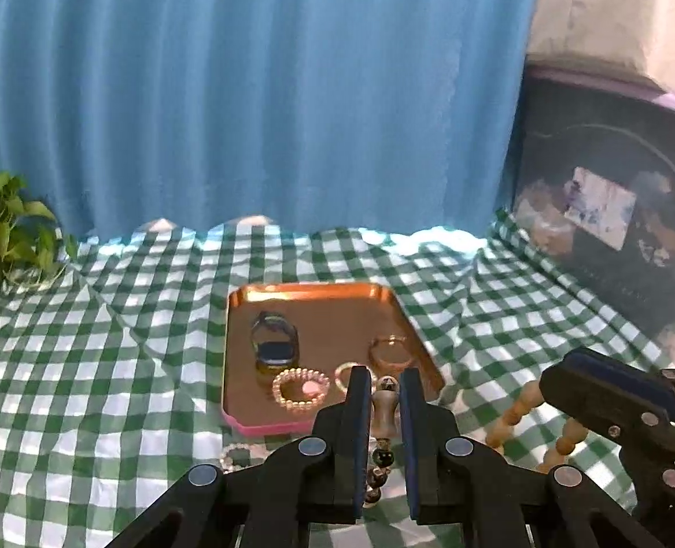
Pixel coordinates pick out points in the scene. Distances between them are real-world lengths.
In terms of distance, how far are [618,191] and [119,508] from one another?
0.80 metres

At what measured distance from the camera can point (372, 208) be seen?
69.6cm

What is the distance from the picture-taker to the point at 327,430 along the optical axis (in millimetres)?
88

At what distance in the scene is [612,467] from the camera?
27.0cm

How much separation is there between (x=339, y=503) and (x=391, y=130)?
64.0 centimetres

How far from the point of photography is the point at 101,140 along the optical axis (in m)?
0.51

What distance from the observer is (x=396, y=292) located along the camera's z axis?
22.76 inches

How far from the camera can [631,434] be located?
0.249ft

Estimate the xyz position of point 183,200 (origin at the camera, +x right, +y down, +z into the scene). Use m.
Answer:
(-0.308, -0.145, 0.646)

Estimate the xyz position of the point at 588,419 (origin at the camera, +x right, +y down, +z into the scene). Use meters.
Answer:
(0.087, 0.052, 0.094)

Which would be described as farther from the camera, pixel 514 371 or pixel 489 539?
pixel 514 371

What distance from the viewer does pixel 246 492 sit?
0.07 metres

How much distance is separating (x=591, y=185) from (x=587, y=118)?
0.13 metres

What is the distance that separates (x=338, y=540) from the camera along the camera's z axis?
0.778 ft

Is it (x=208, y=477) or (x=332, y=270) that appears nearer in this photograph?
(x=208, y=477)

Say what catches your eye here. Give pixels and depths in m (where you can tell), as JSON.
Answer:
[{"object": "copper tray", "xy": [318, 297], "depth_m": 0.549}, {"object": "dark-beaded strand", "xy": [379, 462]}]

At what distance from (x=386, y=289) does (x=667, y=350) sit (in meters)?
0.50

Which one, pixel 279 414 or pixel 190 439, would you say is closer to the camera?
pixel 190 439
